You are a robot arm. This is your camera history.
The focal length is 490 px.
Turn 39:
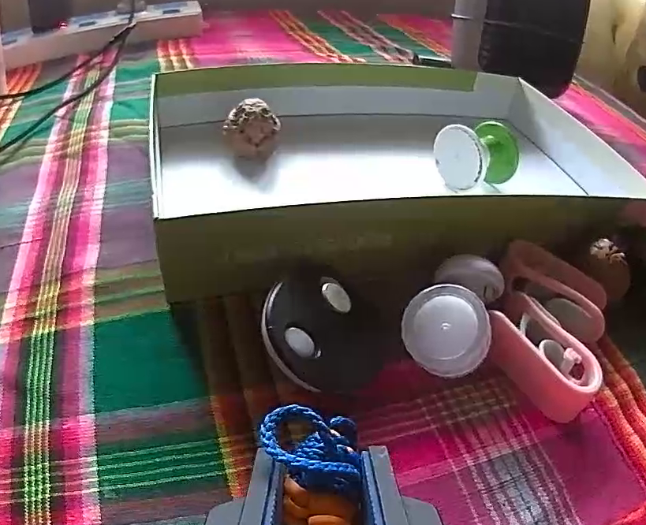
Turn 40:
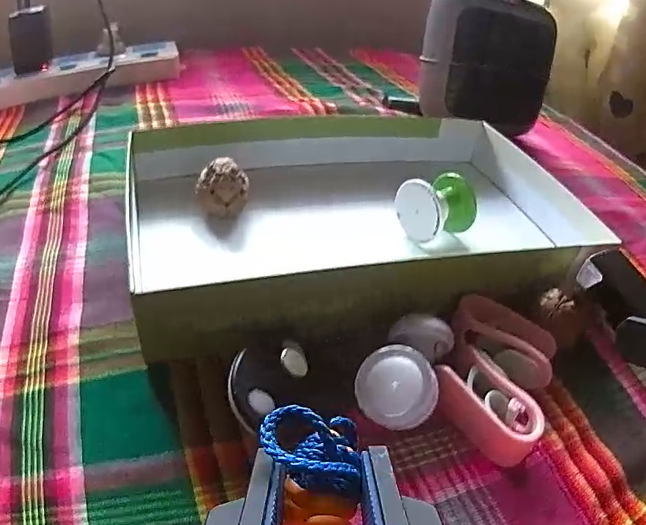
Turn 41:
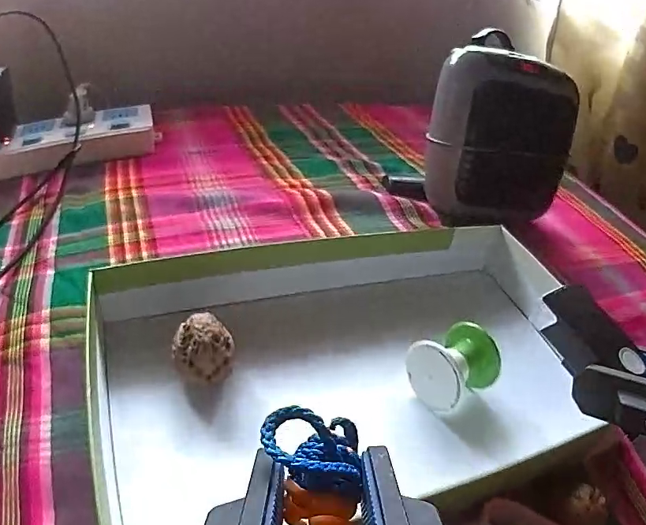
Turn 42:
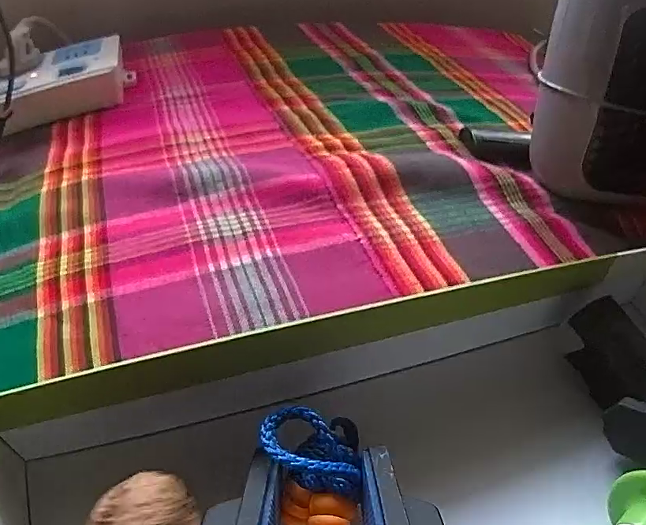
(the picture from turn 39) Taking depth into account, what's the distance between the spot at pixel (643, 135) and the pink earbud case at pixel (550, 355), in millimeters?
approx. 381 millimeters

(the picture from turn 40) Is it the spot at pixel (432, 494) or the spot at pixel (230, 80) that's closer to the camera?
the spot at pixel (432, 494)

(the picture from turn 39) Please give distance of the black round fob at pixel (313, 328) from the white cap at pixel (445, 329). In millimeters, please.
approx. 40 millimeters

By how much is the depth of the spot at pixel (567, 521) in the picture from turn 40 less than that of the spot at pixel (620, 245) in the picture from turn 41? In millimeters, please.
252 millimeters

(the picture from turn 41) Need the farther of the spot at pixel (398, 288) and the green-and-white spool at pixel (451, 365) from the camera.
the spot at pixel (398, 288)

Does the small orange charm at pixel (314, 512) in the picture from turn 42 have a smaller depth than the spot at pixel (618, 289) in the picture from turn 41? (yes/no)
yes

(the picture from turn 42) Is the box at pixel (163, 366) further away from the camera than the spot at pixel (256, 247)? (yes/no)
no

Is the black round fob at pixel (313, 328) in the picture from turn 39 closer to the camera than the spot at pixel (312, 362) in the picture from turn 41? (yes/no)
yes

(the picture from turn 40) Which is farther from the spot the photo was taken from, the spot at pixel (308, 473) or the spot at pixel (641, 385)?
the spot at pixel (641, 385)

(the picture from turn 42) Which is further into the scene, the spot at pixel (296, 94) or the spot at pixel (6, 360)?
the spot at pixel (296, 94)

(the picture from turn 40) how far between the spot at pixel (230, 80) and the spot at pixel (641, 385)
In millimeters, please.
approx. 427 millimeters

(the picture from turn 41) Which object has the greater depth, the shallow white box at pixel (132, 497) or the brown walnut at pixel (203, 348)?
the brown walnut

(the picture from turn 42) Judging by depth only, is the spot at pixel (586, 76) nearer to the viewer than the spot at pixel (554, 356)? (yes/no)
no

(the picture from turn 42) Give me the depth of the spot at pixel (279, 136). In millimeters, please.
approx. 247 millimeters

